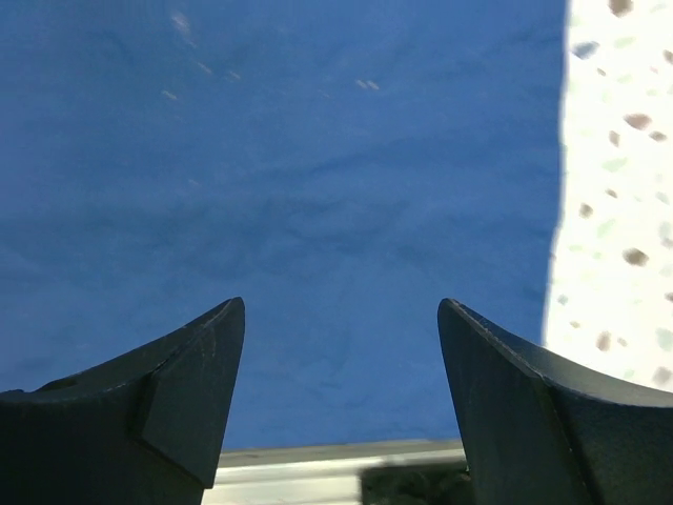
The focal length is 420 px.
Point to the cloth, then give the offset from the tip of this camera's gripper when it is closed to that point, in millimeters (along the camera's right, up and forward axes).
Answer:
(315, 210), offset (-21, 56, 178)

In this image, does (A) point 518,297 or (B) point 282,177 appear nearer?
(B) point 282,177

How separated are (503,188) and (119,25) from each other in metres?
0.311

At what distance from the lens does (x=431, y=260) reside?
34.2 centimetres

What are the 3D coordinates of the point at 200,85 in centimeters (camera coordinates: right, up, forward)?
(-10.8, 12.9, 30.6)

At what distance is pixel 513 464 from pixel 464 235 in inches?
10.47

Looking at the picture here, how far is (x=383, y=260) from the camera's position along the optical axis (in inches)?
13.41

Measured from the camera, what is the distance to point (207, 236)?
329 millimetres

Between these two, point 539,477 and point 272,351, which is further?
point 272,351

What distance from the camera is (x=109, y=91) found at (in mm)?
304

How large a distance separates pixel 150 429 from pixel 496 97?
32.2 centimetres

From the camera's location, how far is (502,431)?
0.297 ft

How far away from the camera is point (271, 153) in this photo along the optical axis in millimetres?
317

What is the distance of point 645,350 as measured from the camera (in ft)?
1.240

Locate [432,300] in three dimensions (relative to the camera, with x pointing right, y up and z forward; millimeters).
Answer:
(75, -35, 352)

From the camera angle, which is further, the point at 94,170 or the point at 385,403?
the point at 385,403

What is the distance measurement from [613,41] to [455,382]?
12.90 inches

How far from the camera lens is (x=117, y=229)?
32.5cm
